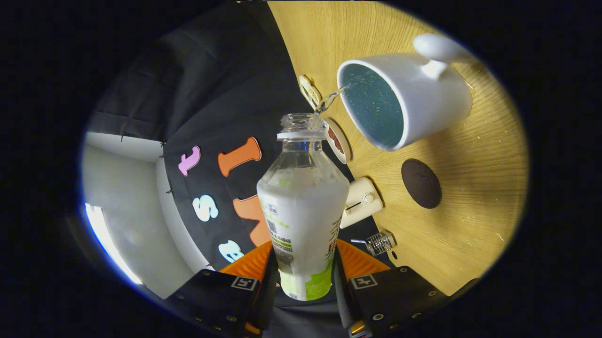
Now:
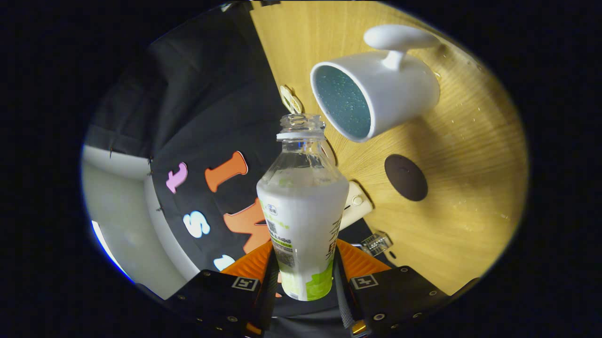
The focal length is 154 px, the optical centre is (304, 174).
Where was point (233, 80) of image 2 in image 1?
[251, 67]
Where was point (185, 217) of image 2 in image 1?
[195, 200]
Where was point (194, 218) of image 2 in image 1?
[203, 202]
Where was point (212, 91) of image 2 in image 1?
[229, 76]
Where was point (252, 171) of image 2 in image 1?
[265, 158]
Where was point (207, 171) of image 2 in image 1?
[220, 155]
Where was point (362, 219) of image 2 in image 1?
[371, 217]
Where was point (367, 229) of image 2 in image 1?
[374, 226]
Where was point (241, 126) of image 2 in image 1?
[257, 113]
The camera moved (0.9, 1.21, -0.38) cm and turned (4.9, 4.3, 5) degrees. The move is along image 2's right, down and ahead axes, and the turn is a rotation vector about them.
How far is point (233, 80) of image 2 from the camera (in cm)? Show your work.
Same point in image 1: (251, 67)
Lens distortion: too large to triangulate
Depth ≈ 80.9 cm
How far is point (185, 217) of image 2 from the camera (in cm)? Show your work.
Same point in image 1: (195, 200)
Lens distortion: too large to triangulate
Depth ≈ 82.4 cm
